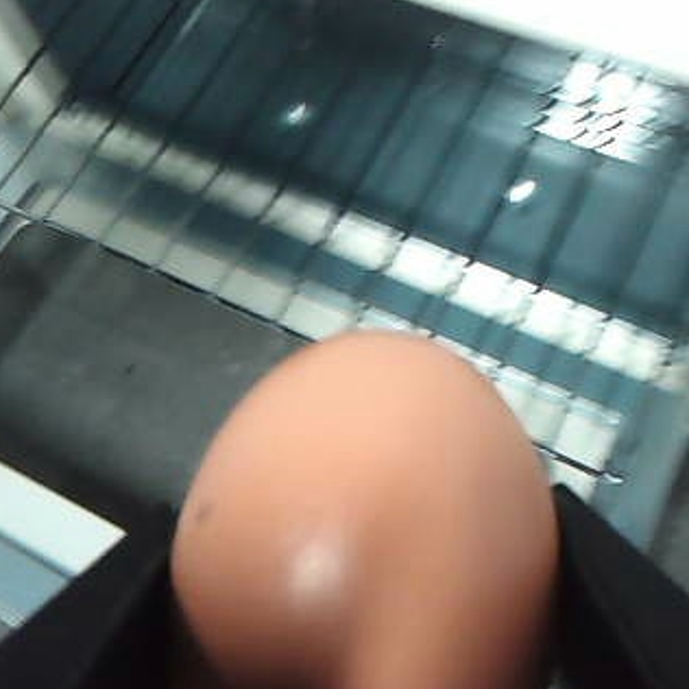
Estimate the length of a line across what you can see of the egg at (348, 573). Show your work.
True size ≈ 3.8 cm
Endpoints: (173, 573), (557, 573)
Size in pixels = 557 - 173 = 384 px
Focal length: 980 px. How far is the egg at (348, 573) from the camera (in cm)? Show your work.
Distance = focal length * true size / size in pixels = 980 * 3.8 / 384 = 9.7 cm
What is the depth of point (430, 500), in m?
0.092
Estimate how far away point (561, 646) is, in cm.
10.2
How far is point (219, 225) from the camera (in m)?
0.398
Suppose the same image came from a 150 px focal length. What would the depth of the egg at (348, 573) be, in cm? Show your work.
Distance = focal length * true size / size in pixels = 150 * 3.8 / 384 = 1.5 cm
